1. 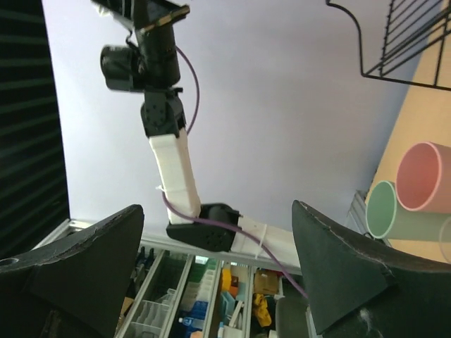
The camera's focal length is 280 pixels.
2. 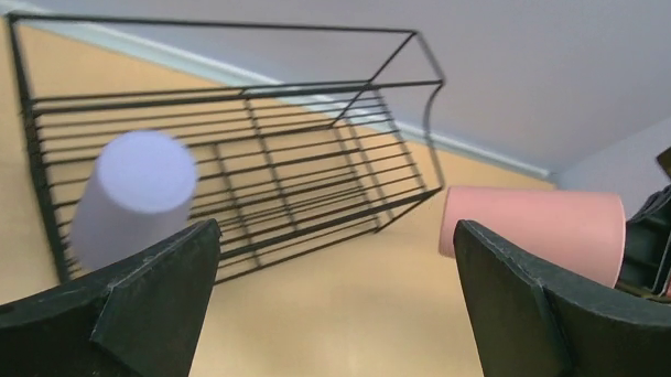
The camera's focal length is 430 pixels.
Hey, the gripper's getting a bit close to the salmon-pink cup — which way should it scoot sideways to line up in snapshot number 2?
right
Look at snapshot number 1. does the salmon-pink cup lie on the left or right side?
right
